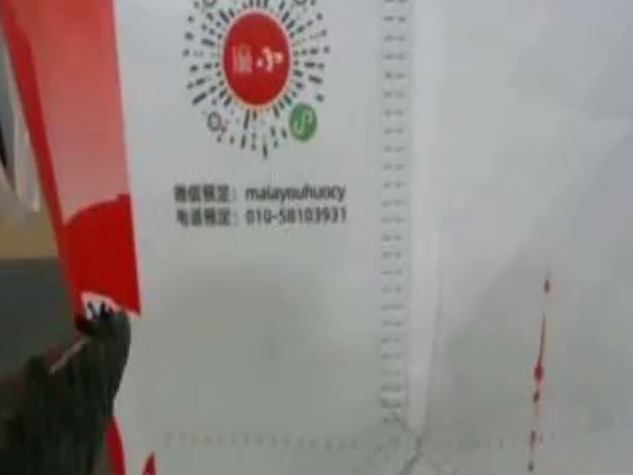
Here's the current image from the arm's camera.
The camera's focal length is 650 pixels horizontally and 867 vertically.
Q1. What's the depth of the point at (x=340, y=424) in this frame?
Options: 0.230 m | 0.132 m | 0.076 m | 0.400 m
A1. 0.230 m

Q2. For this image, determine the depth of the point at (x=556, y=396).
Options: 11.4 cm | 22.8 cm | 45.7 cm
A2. 22.8 cm

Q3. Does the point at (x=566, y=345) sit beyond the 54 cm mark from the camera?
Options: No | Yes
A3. No

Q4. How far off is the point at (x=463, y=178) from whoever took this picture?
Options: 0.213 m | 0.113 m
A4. 0.213 m

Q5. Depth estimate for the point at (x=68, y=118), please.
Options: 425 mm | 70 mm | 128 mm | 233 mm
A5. 233 mm

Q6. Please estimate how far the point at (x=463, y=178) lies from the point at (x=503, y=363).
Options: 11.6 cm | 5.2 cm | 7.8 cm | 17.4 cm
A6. 5.2 cm

